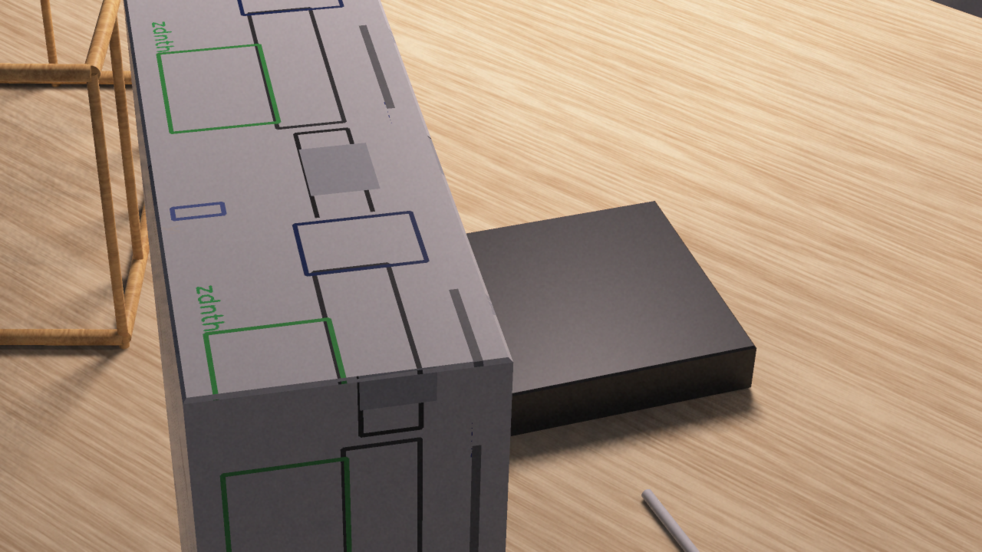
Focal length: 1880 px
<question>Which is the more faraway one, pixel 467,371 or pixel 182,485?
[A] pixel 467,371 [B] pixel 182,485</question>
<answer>B</answer>
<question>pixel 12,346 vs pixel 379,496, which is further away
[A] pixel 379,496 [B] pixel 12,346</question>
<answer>B</answer>
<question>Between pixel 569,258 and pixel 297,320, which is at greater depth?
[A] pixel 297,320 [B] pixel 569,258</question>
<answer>B</answer>
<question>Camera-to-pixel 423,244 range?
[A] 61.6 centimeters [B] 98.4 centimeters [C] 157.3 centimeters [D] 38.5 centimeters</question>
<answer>D</answer>
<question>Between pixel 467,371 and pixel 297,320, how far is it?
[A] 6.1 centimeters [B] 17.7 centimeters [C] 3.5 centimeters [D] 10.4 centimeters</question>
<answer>C</answer>
